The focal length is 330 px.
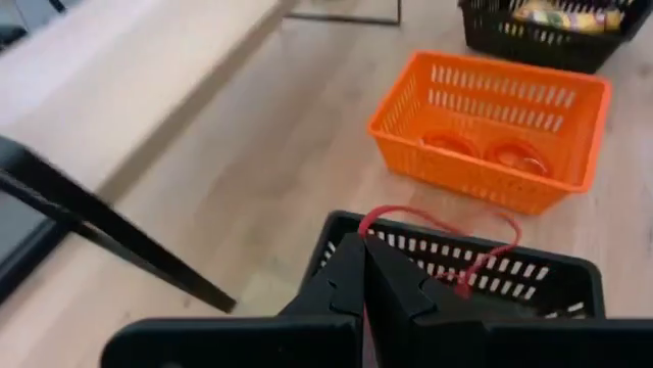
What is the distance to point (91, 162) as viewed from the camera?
155 millimetres

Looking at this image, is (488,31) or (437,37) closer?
(488,31)

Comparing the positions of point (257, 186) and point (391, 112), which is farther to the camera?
point (257, 186)

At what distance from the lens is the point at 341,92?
1.264 ft

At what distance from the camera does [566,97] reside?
0.872 feet

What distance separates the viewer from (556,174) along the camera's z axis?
265mm

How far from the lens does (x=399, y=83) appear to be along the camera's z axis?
11.29 inches

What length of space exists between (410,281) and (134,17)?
0.920 feet

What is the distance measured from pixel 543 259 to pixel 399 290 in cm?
15.9

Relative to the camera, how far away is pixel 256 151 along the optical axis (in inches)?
13.93

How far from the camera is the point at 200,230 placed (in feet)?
1.010

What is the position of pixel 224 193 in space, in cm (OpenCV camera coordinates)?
(-10.3, 0.6, 32.8)

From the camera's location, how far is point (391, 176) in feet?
0.997

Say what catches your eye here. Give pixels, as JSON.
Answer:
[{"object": "thin red rubber band", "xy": [517, 233]}]

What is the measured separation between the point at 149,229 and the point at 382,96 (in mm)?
278

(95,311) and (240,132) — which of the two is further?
(240,132)

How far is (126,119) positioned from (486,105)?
288 millimetres

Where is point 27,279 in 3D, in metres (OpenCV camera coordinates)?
(-0.287, 0.088, 0.311)
